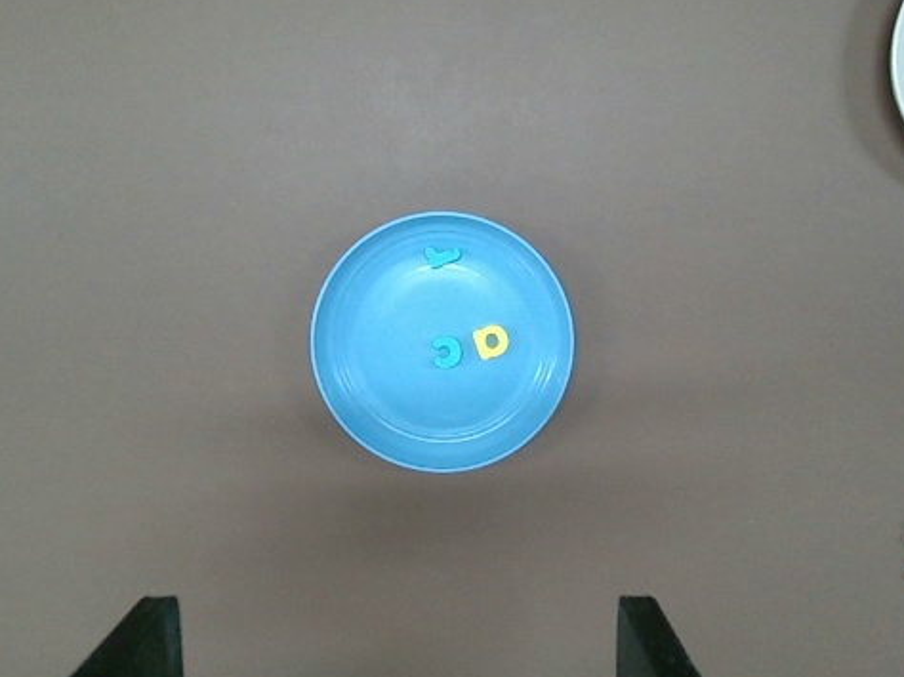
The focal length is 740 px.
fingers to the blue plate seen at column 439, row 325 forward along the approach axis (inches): 16.2
